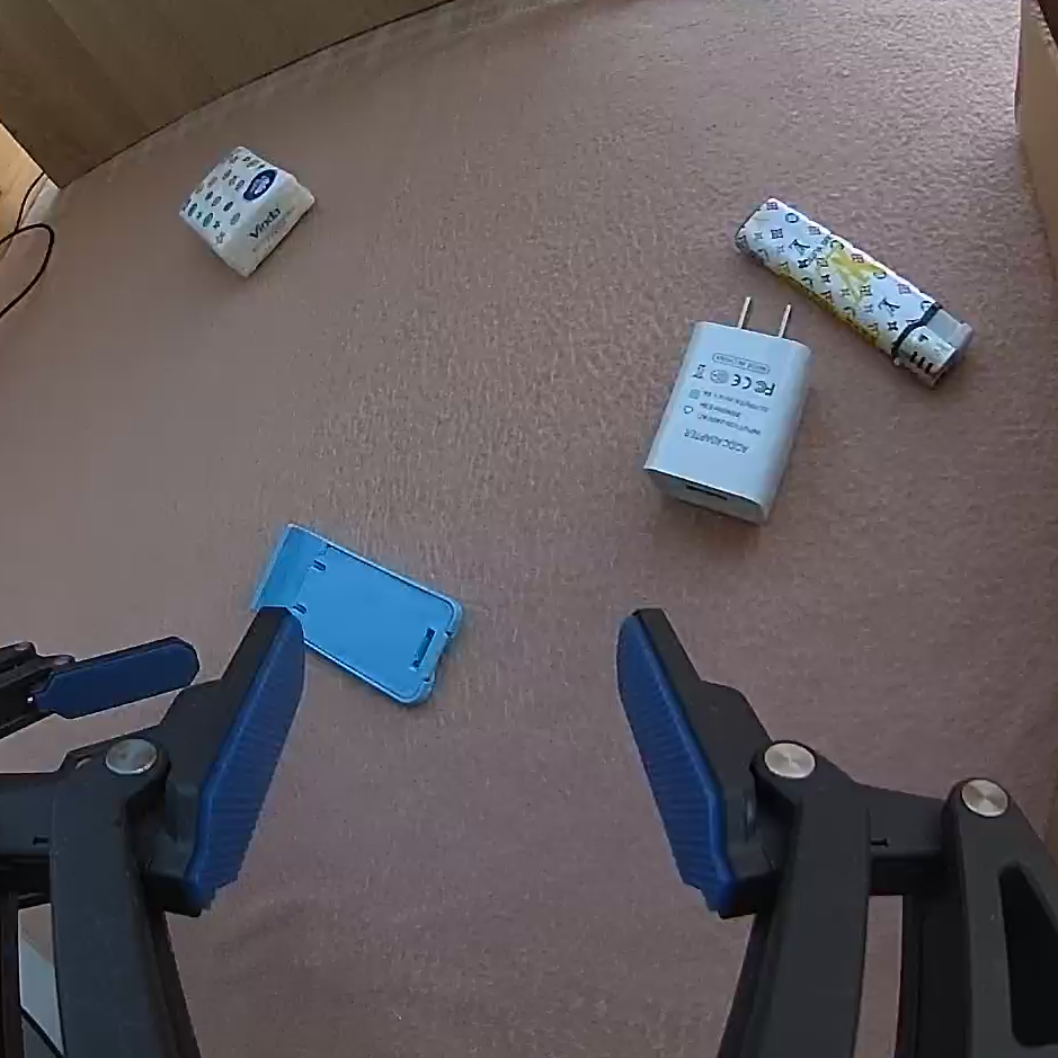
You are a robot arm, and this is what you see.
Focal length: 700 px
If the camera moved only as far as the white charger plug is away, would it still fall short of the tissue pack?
yes
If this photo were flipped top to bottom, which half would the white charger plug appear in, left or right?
right
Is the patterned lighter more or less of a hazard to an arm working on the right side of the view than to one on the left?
more
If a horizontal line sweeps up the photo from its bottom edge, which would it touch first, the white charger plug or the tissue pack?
the white charger plug
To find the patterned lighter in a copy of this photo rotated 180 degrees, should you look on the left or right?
left
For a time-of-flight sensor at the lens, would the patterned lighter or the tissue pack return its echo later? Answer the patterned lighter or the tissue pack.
the tissue pack
